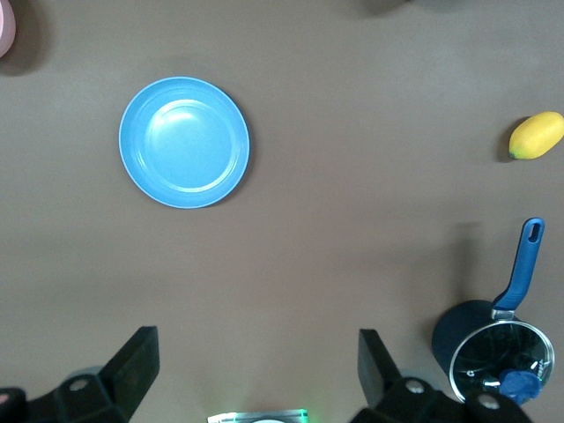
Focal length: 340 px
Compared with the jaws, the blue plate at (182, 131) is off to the left.
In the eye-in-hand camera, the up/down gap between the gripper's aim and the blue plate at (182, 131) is 0.143 metres up.
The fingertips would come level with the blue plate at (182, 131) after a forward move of 0.394 metres.
